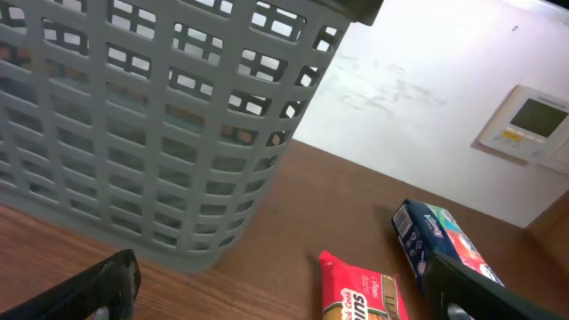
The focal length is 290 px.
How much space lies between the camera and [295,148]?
593 mm

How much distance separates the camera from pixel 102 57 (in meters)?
0.16

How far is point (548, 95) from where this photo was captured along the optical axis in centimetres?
51.4

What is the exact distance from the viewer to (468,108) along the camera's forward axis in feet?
1.81

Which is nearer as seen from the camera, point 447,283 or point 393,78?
point 447,283

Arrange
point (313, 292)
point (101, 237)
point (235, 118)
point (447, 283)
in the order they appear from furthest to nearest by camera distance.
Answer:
point (313, 292) → point (101, 237) → point (235, 118) → point (447, 283)

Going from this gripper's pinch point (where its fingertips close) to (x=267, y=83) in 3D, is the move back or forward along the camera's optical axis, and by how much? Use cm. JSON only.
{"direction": "forward", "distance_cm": 6.0}

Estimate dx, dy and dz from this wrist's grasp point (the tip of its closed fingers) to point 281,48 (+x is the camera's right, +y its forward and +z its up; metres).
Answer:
(0.000, 0.047, 0.089)

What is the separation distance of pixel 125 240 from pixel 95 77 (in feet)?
0.50

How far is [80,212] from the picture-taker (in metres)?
0.24

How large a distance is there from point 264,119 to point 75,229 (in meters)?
0.22

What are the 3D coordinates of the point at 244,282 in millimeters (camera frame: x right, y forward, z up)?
(-37, 288, -123)

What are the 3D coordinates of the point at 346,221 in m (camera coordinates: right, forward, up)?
(0.097, 0.434, -0.094)

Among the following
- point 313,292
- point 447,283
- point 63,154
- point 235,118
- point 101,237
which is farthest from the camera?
point 313,292

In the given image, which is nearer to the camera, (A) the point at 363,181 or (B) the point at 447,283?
(B) the point at 447,283

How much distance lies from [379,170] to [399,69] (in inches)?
8.54

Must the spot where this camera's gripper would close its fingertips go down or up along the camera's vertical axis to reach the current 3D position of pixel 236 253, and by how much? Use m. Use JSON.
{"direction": "down", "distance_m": 0.068}

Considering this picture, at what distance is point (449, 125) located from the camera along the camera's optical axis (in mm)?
574

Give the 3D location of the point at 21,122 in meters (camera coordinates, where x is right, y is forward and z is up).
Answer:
(-0.184, 0.202, 0.026)

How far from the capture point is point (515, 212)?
0.64m

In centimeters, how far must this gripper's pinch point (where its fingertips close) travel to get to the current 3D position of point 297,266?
24.9

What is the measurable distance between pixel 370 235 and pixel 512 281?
0.25 metres

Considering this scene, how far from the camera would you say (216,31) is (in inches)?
5.51

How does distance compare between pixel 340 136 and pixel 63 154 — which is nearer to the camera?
pixel 63 154

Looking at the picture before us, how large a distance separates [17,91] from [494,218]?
2.675 feet

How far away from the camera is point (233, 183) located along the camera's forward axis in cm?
20.1

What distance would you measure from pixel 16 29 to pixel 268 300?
0.28 m
